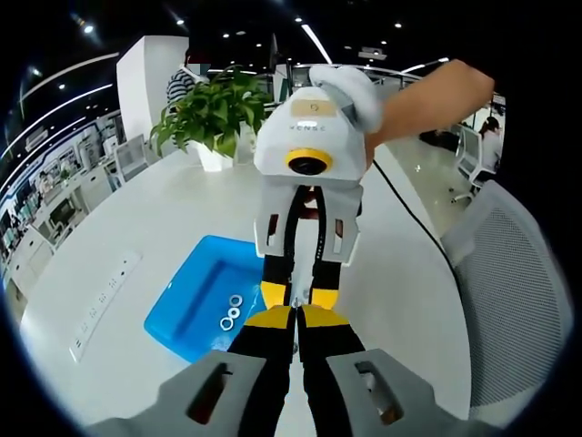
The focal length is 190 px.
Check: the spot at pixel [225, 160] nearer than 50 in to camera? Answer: yes
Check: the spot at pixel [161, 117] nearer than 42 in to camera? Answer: yes
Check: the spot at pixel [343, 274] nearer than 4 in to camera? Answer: no
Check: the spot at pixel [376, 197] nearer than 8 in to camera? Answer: no
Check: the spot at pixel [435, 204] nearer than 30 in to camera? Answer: no
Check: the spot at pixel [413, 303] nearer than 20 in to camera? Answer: yes
